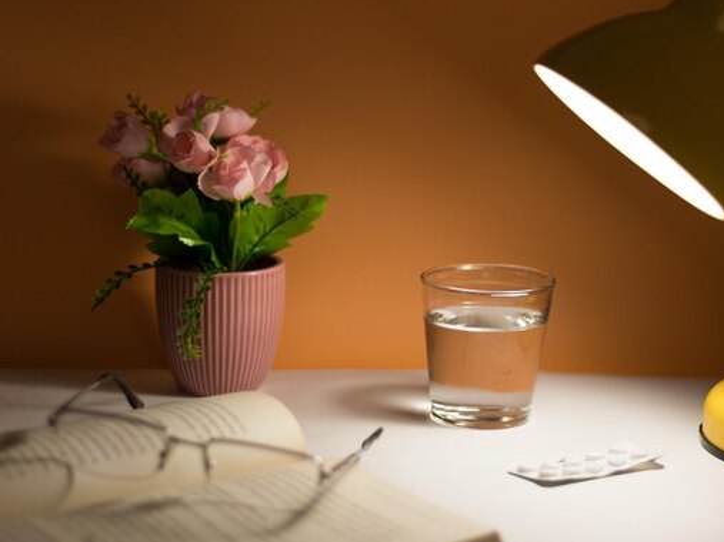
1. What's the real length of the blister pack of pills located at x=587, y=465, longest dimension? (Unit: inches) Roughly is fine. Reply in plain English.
Around 3 in long.
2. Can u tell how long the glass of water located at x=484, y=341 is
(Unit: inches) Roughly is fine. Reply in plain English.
4 in, roughly.
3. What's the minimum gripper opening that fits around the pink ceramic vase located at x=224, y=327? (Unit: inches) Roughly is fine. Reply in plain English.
Maybe 3 in.
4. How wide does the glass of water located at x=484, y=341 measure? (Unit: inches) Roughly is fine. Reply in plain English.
Around 3 in across.
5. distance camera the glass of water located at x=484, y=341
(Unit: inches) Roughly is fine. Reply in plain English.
I'd say 44 in.
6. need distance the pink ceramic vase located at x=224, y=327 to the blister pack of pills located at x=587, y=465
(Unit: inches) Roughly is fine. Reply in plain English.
I'd say 10 in.
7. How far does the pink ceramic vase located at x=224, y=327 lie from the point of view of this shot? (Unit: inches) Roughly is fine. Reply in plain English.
About 45 in from the camera.
